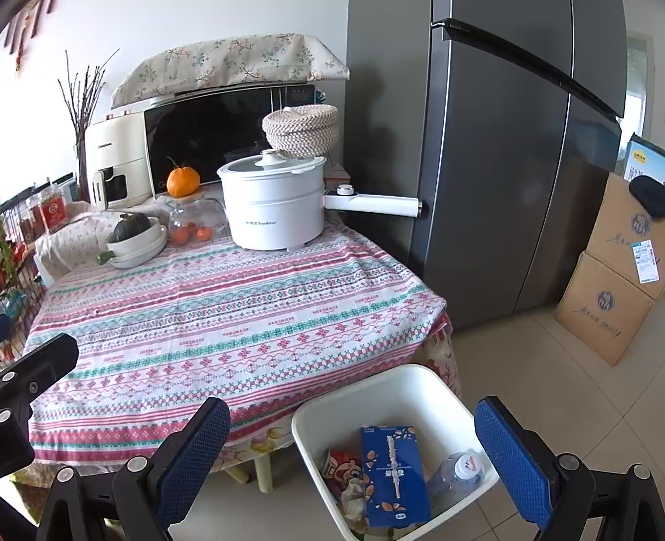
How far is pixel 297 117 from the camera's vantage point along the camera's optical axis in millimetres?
583

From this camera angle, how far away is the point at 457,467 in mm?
281

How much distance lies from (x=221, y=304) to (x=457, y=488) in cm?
44.7

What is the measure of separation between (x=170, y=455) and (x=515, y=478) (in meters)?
0.102

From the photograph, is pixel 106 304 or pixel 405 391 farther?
pixel 106 304

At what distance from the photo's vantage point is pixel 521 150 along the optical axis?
21.93 inches

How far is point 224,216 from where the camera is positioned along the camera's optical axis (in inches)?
26.52

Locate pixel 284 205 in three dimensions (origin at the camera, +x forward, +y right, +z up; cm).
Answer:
(56.1, -9.2, 12.5)

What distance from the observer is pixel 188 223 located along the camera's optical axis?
2.164ft

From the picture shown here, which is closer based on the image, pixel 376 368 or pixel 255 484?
pixel 376 368

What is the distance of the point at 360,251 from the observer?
0.612 m

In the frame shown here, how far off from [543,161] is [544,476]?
792 millimetres

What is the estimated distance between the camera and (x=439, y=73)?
1.521ft

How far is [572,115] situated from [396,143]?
512mm

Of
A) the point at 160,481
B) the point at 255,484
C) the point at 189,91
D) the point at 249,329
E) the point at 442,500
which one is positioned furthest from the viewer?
the point at 189,91

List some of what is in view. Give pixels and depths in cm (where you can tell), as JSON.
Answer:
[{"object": "fridge", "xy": [498, 142], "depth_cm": 53.2}, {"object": "white plastic bin", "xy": [332, 411], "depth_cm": 38.4}, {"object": "blue carton", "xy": [393, 474], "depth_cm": 35.1}, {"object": "red snack wrapper", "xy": [342, 469], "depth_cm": 38.8}, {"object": "clear plastic bottle", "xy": [457, 479]}]

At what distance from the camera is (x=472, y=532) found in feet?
1.165

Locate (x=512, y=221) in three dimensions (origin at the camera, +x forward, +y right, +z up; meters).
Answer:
(0.657, 0.448, 0.138)
